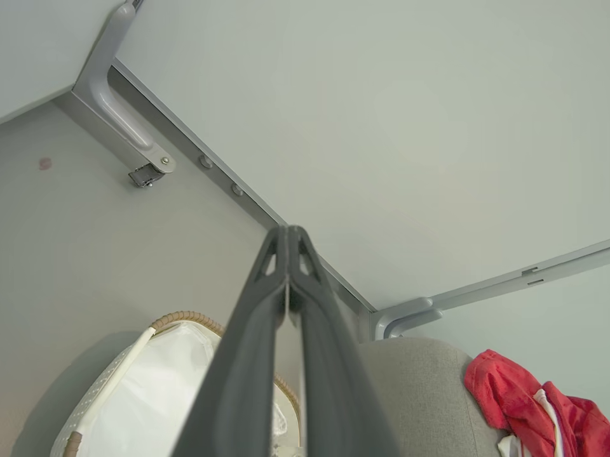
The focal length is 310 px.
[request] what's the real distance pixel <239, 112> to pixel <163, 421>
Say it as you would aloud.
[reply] fifty-five centimetres
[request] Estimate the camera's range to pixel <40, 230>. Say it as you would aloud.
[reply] forty-three centimetres
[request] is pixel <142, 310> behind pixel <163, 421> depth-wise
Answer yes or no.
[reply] yes
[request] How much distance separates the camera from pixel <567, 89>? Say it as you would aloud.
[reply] fifty-one centimetres
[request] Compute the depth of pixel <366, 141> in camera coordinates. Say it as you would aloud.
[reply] sixty-two centimetres
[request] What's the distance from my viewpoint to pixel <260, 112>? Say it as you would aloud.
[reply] sixty-one centimetres
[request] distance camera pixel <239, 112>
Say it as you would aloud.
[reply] sixty-one centimetres
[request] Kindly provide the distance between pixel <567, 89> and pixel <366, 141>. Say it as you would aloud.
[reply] thirty-three centimetres
